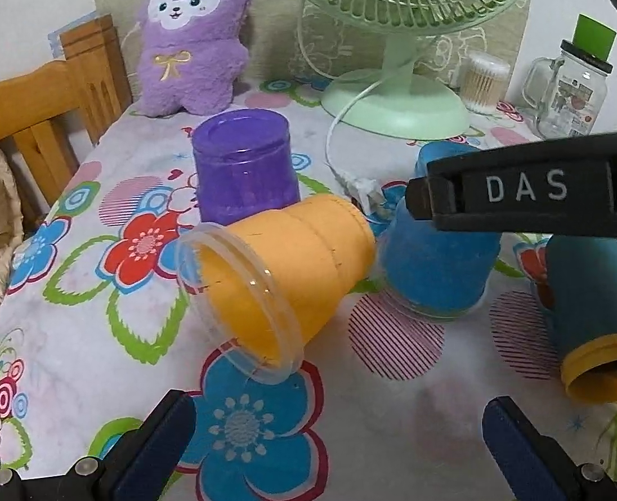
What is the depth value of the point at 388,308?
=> 19.1 cm.
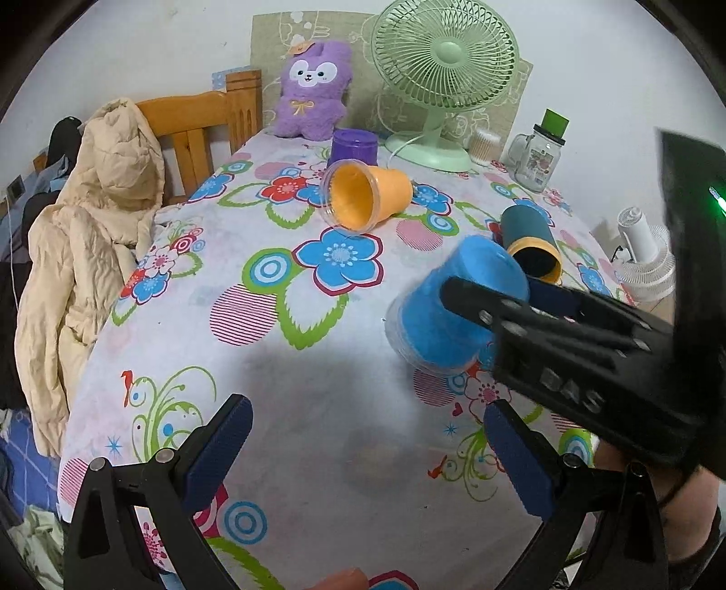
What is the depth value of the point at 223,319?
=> 20.0 cm.
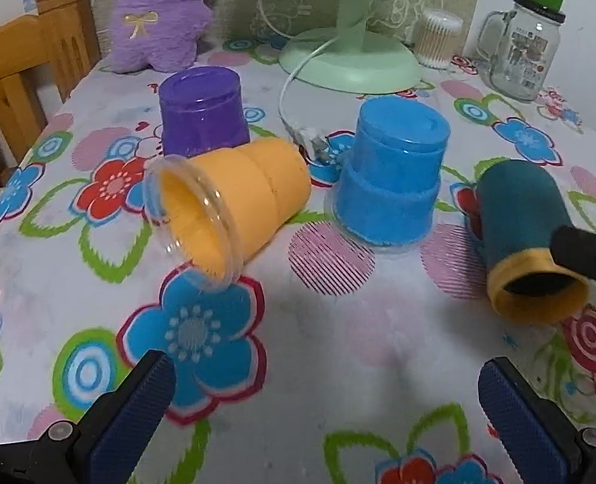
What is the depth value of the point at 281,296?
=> 20.8 cm.
